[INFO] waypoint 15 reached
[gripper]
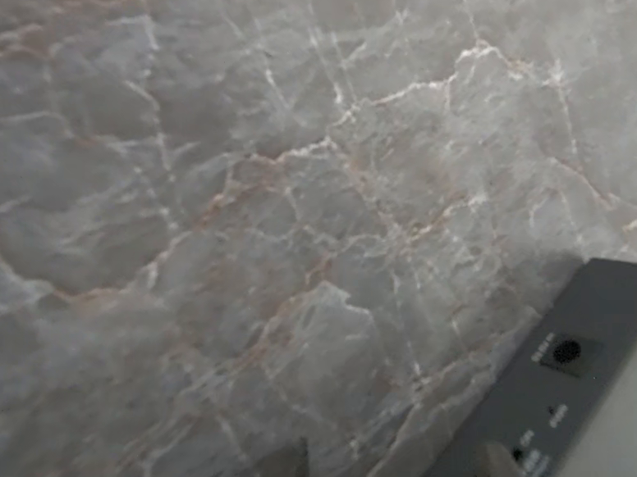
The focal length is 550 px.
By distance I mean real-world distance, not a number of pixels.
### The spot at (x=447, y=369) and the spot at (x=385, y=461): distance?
2 cm

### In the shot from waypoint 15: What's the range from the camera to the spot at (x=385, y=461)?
12 cm

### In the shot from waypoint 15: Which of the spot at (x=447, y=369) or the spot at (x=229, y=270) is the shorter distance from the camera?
The spot at (x=229, y=270)

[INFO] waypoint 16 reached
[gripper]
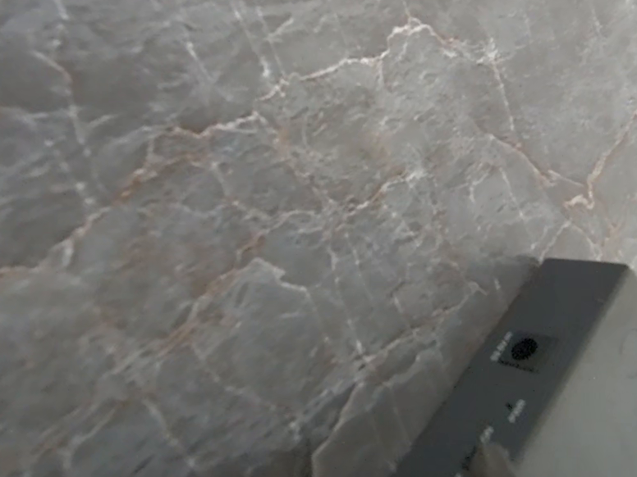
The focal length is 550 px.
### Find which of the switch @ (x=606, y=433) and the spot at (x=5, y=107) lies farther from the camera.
The switch @ (x=606, y=433)

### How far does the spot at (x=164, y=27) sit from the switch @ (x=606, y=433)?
11 cm

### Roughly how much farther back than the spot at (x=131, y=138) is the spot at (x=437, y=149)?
3 cm

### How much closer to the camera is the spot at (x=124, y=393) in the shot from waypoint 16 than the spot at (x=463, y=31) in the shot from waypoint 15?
2 cm

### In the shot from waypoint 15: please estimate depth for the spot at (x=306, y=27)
10 cm

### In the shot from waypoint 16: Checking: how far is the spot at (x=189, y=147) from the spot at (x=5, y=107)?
3 cm

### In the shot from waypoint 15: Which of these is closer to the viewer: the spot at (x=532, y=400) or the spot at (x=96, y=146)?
The spot at (x=96, y=146)

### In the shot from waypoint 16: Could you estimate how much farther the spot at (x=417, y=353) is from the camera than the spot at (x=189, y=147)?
3 cm

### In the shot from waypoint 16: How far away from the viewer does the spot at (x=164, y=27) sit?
9 cm

